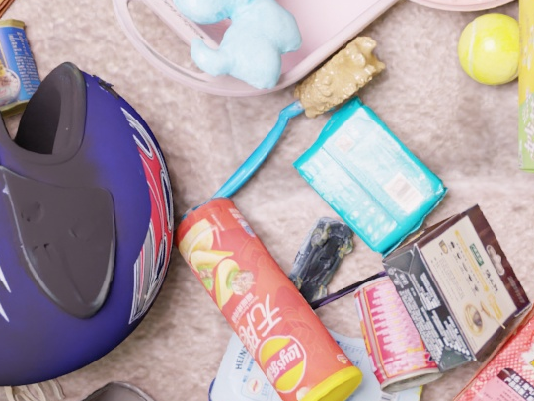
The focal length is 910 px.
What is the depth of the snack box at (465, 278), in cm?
82.5
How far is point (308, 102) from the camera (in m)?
0.828
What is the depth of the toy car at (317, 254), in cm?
86.1
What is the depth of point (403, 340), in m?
0.796
